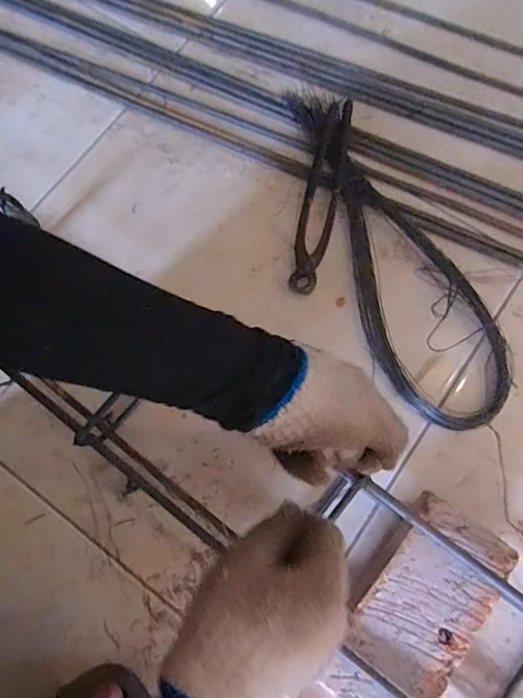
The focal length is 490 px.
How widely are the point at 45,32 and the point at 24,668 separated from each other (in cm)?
72.6

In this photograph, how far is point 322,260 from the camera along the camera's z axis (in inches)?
21.00

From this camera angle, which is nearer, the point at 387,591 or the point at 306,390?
the point at 306,390

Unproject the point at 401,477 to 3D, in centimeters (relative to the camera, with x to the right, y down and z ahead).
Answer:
(13.8, 12.7, 48.7)

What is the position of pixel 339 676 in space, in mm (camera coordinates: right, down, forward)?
(61, 257, 386)

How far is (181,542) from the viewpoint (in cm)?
46.7

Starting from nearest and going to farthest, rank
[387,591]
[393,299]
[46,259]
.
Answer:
[46,259]
[387,591]
[393,299]

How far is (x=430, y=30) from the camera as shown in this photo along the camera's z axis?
0.609 meters

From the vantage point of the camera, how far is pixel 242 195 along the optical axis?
0.565 meters

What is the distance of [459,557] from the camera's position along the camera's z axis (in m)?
0.400

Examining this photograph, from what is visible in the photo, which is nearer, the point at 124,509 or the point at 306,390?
the point at 306,390

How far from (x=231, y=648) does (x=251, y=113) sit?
0.556 m

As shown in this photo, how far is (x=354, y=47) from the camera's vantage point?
60.0cm

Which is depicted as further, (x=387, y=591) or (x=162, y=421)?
(x=162, y=421)

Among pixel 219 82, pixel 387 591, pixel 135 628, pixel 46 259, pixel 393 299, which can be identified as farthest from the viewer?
pixel 219 82

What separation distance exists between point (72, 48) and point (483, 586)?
0.745 meters

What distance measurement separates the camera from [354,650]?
390 mm

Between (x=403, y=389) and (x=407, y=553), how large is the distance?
0.165m

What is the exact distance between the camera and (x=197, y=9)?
0.645 metres

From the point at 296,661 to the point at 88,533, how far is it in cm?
27.4

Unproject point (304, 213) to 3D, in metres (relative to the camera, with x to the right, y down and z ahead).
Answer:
(0.048, -0.152, 0.550)

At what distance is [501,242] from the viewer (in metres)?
0.542

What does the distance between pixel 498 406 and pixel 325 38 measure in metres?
0.478
